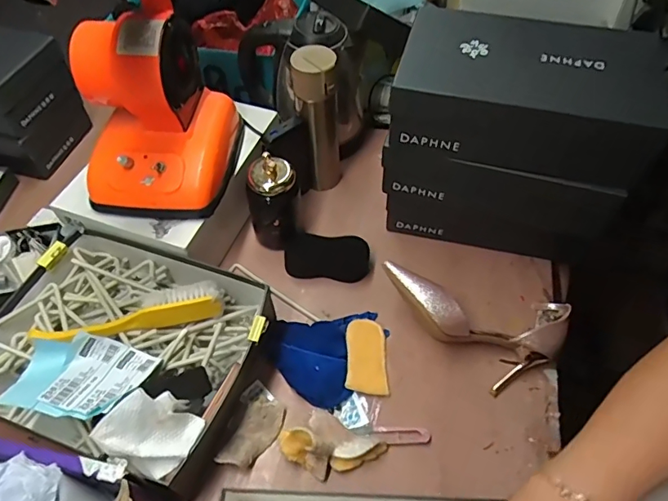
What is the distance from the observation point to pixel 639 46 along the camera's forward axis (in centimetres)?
63.5

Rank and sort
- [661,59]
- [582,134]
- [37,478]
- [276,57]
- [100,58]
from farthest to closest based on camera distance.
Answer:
[276,57]
[661,59]
[100,58]
[582,134]
[37,478]

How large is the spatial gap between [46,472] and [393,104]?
0.508 meters

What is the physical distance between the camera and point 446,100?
54.8 centimetres

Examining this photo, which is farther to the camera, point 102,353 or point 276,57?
point 276,57

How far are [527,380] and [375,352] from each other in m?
0.201

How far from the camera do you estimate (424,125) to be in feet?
1.922

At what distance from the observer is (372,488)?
589 millimetres

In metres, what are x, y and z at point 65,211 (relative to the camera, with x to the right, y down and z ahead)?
(-0.378, -0.055, 0.697)

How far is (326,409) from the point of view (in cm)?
63.3

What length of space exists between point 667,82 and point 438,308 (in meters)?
0.465

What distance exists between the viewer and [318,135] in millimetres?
763

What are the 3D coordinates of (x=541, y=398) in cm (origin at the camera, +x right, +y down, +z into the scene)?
(26.7, 19.1, 63.8)

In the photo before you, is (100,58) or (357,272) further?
(357,272)

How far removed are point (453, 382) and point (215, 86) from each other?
65.1 centimetres

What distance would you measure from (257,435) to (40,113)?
0.642m

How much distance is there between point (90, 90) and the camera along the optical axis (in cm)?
62.8

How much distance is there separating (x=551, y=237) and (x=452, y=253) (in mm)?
142

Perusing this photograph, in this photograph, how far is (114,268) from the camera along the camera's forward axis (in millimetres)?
734

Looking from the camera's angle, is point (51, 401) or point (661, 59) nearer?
point (51, 401)

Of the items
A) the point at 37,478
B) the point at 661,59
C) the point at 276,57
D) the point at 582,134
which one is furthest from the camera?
the point at 276,57

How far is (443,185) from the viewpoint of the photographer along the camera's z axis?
664mm

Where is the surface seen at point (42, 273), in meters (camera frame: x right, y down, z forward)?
(-0.392, 0.031, 0.665)
